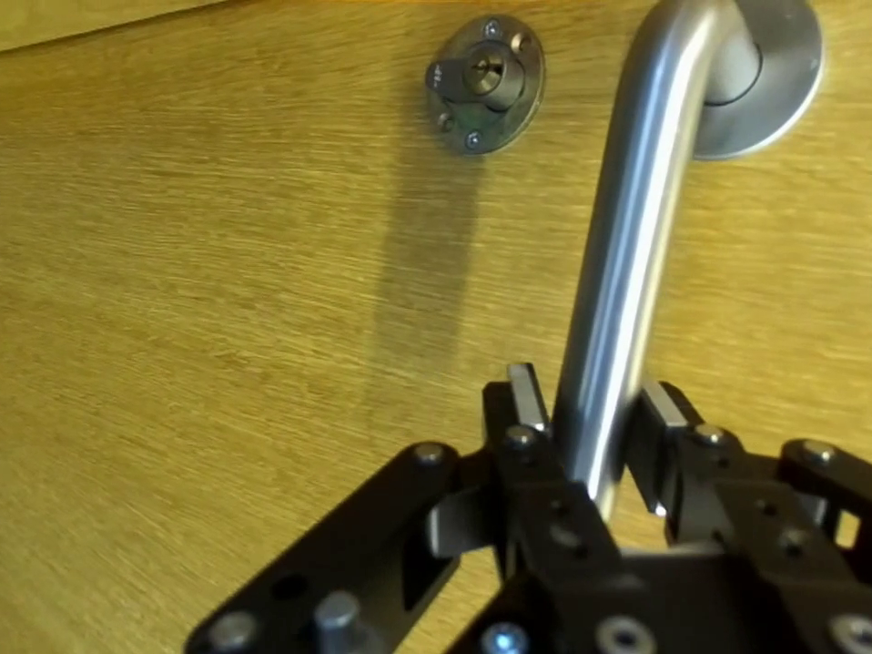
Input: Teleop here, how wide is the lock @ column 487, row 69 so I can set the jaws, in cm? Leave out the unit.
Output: 4.8
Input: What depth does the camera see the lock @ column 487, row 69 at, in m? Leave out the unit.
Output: 0.205
